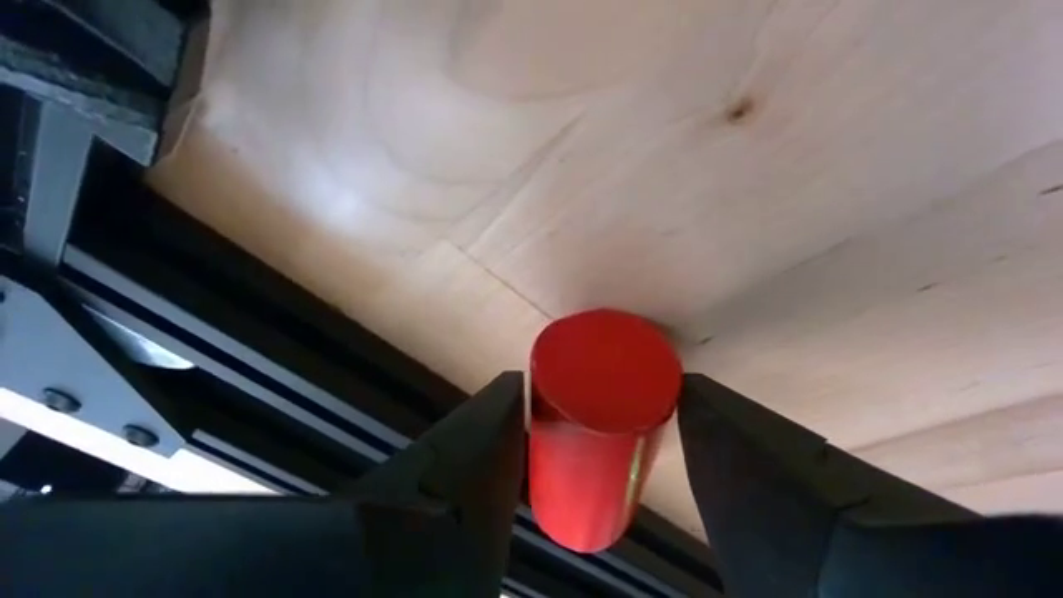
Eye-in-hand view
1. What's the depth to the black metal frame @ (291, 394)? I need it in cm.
The black metal frame @ (291, 394) is at a depth of 12.8 centimetres.
